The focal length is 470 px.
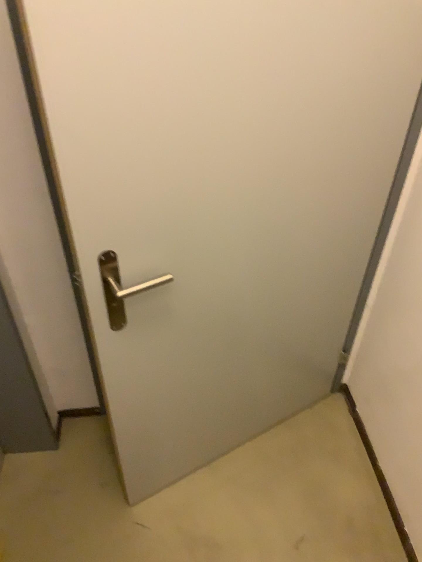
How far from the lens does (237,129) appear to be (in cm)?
96

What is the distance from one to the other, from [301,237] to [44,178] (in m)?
0.71

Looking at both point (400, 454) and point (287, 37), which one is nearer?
point (287, 37)

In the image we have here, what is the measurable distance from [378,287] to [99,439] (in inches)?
46.8

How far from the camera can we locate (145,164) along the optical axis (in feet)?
2.94

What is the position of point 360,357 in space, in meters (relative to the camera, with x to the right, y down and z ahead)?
(0.57, 0.32, 1.80)

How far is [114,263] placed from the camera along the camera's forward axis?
990 mm

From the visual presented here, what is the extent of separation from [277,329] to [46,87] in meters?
1.00

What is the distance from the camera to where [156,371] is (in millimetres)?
1280

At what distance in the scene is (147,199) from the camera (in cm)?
94

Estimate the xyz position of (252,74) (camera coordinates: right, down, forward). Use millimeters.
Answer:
(82, -386, 905)

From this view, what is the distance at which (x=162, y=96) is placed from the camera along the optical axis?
2.73 feet

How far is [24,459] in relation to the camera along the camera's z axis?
1754mm

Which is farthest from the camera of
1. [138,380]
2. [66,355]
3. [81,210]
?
[66,355]

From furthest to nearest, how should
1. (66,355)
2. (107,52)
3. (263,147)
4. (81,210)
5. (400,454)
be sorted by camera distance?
(66,355) → (400,454) → (263,147) → (81,210) → (107,52)

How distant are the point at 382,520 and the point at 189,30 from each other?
162cm

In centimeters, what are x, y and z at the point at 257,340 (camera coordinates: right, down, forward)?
(15, 20, 146)

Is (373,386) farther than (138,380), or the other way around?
(373,386)

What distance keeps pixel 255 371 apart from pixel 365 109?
865mm

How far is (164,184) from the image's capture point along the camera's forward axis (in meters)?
0.95

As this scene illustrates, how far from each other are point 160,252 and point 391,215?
2.55 ft

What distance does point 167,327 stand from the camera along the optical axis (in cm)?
120

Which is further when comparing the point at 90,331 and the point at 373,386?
the point at 373,386
